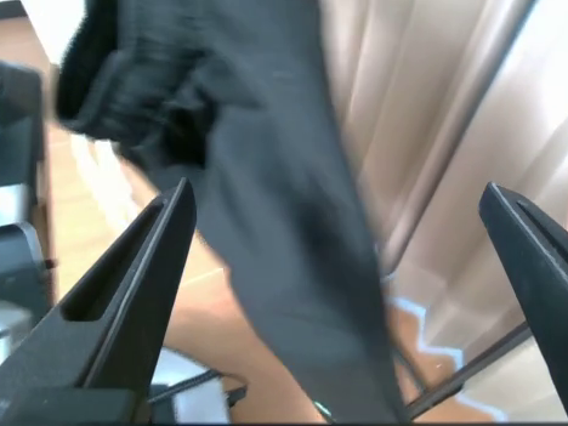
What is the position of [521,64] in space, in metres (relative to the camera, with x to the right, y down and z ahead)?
(0.391, -0.244, 0.617)

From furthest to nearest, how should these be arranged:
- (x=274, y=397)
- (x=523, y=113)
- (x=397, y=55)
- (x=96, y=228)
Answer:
(x=96, y=228), (x=274, y=397), (x=397, y=55), (x=523, y=113)

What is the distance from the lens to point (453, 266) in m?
0.996

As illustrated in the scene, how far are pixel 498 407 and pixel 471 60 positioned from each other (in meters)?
0.952

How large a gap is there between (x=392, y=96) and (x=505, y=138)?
0.314 meters

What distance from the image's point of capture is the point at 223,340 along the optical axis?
121.1cm

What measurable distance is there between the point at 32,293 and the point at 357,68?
2.876 feet

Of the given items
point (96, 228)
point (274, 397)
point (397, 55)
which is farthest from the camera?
point (96, 228)

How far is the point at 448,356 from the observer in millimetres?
1178

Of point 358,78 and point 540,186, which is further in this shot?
point 358,78

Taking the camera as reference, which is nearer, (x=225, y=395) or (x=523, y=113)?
(x=523, y=113)

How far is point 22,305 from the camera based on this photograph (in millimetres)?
362

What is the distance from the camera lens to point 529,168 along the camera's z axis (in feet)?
2.224

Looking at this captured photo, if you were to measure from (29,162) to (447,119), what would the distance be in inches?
28.87

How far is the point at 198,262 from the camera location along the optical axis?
136.0cm

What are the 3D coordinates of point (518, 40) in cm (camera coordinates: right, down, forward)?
(38.1, -28.0, 60.7)

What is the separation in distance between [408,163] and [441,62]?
0.915ft

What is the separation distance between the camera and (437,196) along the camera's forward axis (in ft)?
3.053

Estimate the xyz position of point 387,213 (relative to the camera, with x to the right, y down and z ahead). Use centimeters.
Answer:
(31.6, 0.0, 117.2)

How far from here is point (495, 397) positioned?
3.448ft

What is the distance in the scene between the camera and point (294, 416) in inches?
42.26

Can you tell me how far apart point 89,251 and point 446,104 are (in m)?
1.199
